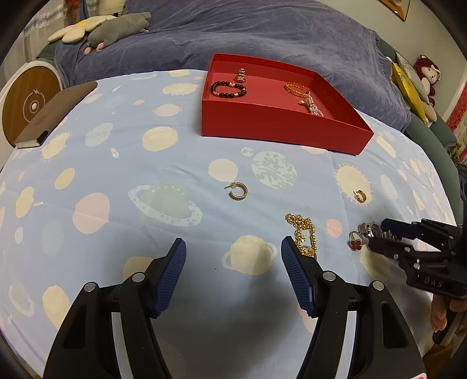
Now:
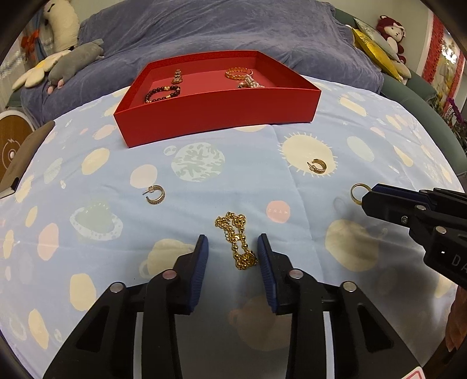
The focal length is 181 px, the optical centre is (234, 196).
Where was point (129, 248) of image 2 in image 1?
[210, 238]
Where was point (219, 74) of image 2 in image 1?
[279, 85]
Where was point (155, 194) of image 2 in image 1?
[238, 191]
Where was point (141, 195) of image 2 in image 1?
[222, 188]
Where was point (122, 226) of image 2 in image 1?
[201, 215]
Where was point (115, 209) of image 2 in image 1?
[192, 196]
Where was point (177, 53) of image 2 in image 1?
[227, 47]
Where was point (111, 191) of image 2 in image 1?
[185, 176]
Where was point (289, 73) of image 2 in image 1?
[347, 106]
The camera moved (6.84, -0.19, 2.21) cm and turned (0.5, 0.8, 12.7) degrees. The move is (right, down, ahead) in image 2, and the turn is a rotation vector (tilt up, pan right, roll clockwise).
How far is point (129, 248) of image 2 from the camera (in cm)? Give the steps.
Match in image 1: (210, 238)
Lens distortion: too large to triangulate
Estimated depth ≈ 11.9 cm
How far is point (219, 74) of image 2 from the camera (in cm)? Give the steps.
Match in image 1: (279, 85)
Lens distortion: too large to triangulate
Estimated depth ≈ 31.1 cm
